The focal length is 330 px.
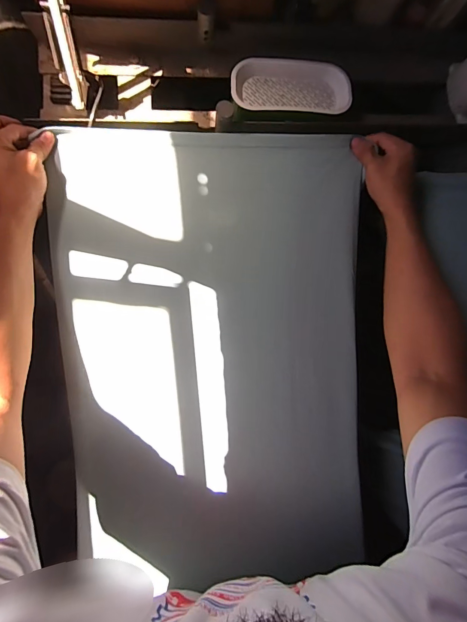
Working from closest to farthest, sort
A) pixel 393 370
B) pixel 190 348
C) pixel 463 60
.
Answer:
pixel 393 370 < pixel 190 348 < pixel 463 60

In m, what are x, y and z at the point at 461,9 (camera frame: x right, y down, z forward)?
(0.336, -0.444, 0.489)

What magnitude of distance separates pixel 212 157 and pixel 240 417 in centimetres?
37.9

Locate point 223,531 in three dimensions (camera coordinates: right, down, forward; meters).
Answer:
(-0.015, 0.318, 0.477)

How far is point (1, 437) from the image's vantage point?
31.5 cm

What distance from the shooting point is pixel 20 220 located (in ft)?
1.33

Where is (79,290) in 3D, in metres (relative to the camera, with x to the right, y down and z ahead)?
(-0.214, -0.028, 0.460)

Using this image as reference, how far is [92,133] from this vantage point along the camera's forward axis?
46.4 centimetres

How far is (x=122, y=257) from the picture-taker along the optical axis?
469 millimetres

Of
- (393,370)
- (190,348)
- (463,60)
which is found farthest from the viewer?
(463,60)

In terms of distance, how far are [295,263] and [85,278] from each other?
0.996 feet

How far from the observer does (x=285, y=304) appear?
0.50 meters

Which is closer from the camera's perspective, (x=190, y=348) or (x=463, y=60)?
(x=190, y=348)

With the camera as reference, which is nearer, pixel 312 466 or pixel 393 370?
pixel 393 370

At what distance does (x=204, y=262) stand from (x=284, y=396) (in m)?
0.23

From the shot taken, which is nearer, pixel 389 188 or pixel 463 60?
pixel 389 188

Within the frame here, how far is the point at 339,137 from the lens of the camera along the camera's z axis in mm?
487

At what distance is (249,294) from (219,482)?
278 mm

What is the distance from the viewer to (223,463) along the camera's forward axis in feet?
1.59

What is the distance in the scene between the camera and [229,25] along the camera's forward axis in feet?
1.67

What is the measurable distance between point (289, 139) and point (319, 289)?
22.4 cm

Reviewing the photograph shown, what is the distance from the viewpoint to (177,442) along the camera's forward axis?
481 mm

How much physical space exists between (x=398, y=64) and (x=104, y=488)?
2.678 feet
